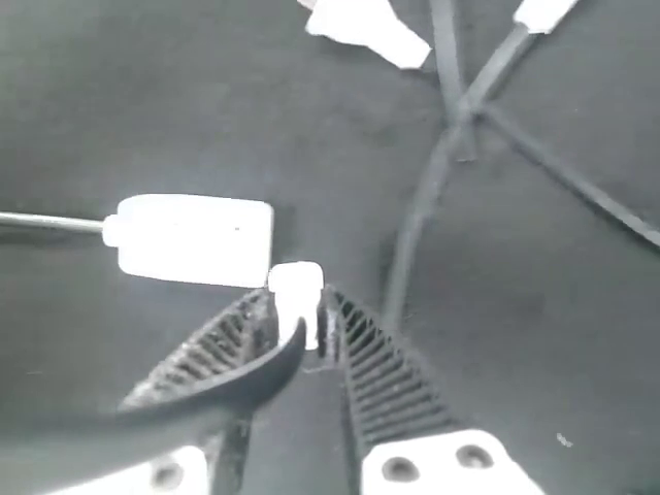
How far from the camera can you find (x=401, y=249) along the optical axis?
0.180 metres

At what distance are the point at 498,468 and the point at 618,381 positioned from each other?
146mm

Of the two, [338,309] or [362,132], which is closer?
[338,309]

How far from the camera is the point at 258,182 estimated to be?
6.98 inches

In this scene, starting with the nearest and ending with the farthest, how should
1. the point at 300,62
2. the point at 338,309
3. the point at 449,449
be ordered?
the point at 449,449, the point at 338,309, the point at 300,62

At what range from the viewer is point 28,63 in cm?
17.2

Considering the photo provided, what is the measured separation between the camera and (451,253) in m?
0.181

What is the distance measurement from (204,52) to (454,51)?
0.302 feet

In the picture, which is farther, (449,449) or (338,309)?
(338,309)

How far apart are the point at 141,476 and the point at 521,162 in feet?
0.531

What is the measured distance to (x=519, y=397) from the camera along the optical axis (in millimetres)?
187

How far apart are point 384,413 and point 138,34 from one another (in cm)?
15.8

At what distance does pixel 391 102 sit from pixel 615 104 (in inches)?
3.32

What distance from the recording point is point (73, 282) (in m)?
0.180

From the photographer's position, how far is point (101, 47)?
0.564 ft

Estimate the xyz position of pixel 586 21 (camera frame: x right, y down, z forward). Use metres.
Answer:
(0.097, -0.081, 0.174)

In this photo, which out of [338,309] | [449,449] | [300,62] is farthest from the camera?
[300,62]

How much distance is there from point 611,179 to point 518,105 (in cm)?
4.6

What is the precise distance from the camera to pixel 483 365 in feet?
0.608

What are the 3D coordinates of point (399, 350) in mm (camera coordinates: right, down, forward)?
(16, 24, 101)

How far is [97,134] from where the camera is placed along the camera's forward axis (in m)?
0.175

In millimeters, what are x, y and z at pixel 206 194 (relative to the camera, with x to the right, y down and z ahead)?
(-44, -18, 178)

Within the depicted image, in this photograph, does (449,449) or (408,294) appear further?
(408,294)
